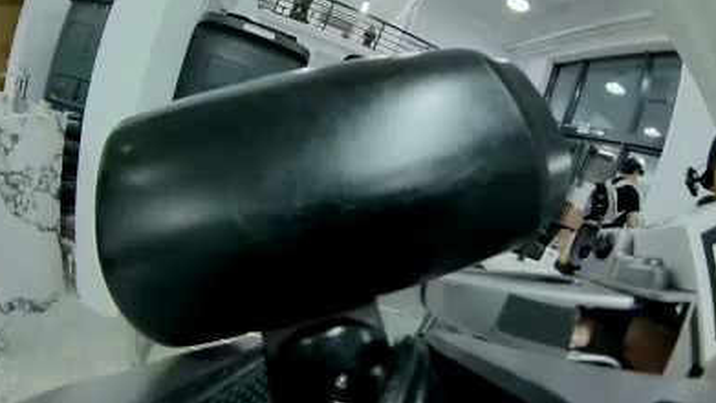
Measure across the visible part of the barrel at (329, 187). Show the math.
Real size ≈ 7.9 cm
Edge pixels: (300, 69), (358, 302)
Size in the image = sqrt((358 - 300)^2 + (302 - 69)^2) = 240 px
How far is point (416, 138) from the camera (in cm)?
8.0
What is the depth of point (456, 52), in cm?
9.2
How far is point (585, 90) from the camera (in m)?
4.959
